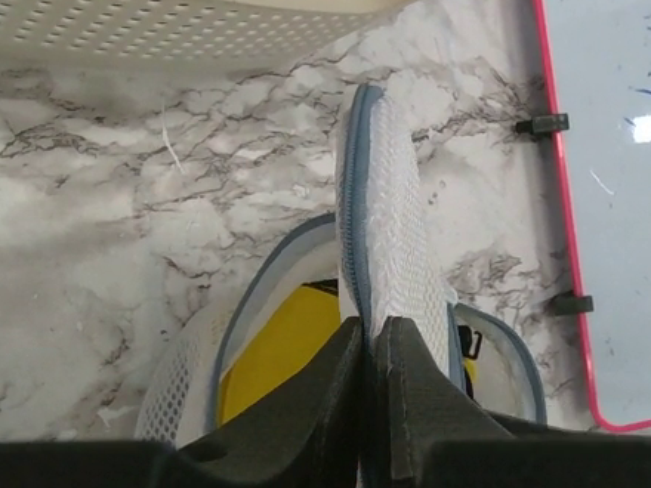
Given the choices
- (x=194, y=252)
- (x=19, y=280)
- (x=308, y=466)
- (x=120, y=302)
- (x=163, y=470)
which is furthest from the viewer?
(x=194, y=252)

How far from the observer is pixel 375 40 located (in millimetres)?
433

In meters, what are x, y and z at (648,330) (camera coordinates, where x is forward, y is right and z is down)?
(0.498, 0.266, 0.071)

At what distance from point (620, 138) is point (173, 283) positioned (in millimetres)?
369

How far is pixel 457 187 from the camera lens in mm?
466

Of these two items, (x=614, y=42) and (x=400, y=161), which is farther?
(x=614, y=42)

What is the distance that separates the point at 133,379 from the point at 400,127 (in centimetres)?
20.9

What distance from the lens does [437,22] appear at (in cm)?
46.9

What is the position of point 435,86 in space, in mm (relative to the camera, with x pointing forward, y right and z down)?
(463, 81, -115)

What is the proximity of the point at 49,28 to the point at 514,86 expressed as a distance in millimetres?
368

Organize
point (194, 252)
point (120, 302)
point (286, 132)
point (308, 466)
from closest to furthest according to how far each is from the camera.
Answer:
point (308, 466) < point (120, 302) < point (194, 252) < point (286, 132)

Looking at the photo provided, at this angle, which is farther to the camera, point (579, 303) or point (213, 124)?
point (579, 303)

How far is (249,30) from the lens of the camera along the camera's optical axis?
0.28 metres

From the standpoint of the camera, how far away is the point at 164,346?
332 mm

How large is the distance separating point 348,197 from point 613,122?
427 millimetres

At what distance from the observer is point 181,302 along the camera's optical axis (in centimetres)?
33.9

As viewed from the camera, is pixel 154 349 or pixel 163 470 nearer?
pixel 163 470

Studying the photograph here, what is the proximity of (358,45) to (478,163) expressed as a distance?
13.1cm

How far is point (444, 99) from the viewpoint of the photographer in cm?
46.7

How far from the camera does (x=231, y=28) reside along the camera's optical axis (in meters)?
0.28

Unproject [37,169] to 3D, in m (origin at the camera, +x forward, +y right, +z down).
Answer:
(0.307, -0.129, -0.034)

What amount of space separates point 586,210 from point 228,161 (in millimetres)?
295

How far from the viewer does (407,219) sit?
160mm
